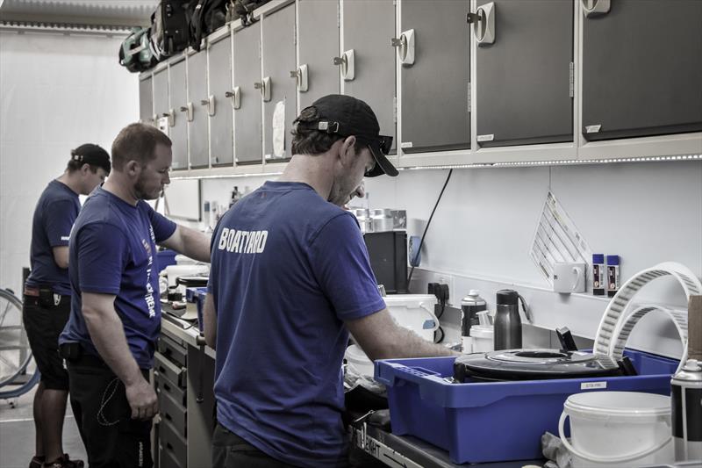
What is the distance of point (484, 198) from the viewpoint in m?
3.06

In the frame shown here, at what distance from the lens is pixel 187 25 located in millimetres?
5113

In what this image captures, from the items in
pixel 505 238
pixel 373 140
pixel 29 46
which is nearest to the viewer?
pixel 373 140

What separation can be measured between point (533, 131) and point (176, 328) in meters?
1.93

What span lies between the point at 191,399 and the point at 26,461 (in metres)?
1.70

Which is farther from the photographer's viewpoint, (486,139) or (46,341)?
(46,341)

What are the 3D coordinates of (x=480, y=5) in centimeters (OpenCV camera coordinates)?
(34, -60, 233)

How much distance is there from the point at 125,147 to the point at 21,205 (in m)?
3.97

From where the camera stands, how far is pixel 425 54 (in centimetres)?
265

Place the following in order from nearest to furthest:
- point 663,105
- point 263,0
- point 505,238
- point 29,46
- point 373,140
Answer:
point 663,105 < point 373,140 < point 505,238 < point 263,0 < point 29,46

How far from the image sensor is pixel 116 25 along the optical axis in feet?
22.0

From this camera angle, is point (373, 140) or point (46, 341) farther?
point (46, 341)

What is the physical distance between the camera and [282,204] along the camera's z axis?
1.93 meters

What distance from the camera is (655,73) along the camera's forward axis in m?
1.78

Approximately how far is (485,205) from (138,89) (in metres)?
4.54

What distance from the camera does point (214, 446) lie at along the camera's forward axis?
2.06 meters

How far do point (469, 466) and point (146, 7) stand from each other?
215 inches

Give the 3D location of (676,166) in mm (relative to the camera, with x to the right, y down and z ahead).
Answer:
(818, -170, 2232)

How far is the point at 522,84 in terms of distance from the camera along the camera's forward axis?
7.23ft

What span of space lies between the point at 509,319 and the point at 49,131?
201 inches

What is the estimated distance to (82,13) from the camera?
6516mm

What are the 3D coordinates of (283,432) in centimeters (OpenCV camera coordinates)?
(-15, 43, 193)

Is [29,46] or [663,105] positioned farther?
[29,46]
